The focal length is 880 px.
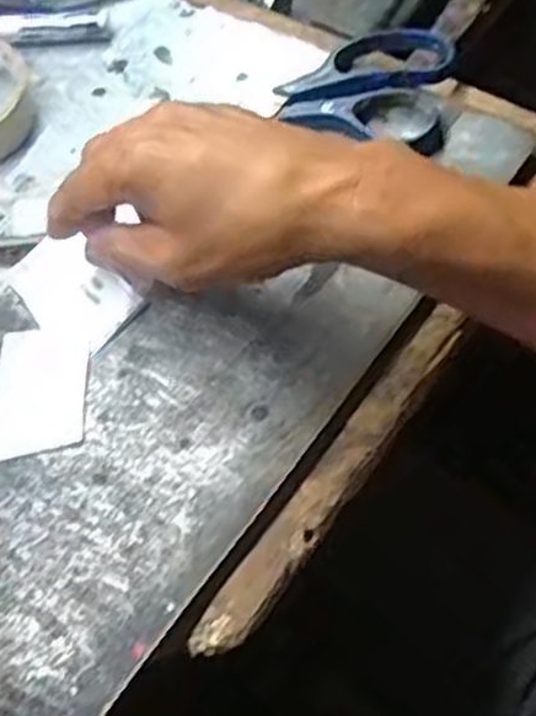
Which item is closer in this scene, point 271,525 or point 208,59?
point 271,525

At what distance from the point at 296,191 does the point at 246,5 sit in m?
0.26

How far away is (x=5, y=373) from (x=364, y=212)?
0.637ft

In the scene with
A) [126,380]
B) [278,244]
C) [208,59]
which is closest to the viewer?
[278,244]

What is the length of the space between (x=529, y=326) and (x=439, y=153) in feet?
0.43

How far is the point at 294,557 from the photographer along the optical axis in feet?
1.21

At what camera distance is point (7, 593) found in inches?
14.20

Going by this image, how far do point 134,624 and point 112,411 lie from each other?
99mm

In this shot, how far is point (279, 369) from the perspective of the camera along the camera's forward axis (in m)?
0.40

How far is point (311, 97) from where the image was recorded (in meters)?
0.47

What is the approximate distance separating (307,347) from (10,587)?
16.8cm

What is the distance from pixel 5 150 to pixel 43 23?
9.0 centimetres

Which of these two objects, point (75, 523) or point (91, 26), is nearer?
point (75, 523)

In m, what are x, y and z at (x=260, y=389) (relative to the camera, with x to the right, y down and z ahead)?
(-0.004, 0.014, 0.398)

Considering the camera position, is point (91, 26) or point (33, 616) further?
point (91, 26)

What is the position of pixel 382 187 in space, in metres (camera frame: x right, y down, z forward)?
(0.042, -0.062, 0.326)

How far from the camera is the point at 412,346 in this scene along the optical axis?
406 millimetres

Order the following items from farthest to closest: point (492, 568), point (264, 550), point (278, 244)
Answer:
point (492, 568) > point (264, 550) > point (278, 244)

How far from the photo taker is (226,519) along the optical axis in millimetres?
368

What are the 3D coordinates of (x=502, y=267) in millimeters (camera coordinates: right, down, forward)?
(86, -33, 333)

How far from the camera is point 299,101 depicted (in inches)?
18.64

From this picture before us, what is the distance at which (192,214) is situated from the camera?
0.34m

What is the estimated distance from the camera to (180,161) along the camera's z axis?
33.2cm
